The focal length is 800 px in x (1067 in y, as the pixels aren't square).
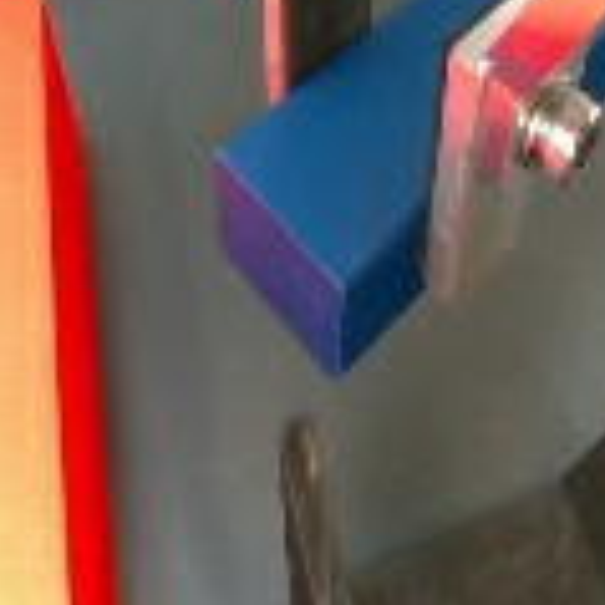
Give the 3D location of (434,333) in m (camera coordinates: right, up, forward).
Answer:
(0.040, -0.007, 0.241)

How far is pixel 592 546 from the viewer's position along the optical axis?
0.202 meters

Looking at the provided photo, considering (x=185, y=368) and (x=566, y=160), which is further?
(x=185, y=368)

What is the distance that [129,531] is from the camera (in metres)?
0.215

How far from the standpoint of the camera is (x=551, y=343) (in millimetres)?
238

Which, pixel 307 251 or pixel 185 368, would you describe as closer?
pixel 307 251

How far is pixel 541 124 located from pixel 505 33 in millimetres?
11

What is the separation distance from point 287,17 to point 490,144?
4.7 cm

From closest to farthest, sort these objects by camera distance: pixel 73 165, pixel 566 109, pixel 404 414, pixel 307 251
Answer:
pixel 566 109 → pixel 307 251 → pixel 404 414 → pixel 73 165

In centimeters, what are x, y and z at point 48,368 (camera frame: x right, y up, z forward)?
(-5.6, -1.1, 18.0)

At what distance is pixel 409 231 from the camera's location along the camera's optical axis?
5.51 inches

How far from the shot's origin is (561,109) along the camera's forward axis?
4.54 inches

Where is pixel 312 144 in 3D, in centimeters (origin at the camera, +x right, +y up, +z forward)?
(0.2, 2.2, 14.7)

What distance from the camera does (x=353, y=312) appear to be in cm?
13.7

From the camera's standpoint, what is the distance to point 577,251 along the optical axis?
253 mm

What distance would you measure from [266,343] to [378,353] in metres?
0.034

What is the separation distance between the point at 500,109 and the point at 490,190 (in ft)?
0.051

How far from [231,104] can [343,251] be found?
0.159 m

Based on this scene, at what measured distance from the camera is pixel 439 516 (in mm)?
215

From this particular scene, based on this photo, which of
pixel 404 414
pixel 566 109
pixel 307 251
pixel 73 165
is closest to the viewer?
pixel 566 109

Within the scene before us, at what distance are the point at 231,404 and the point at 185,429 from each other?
14 millimetres

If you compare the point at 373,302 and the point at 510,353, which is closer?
the point at 373,302

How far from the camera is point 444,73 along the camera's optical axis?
0.118 meters
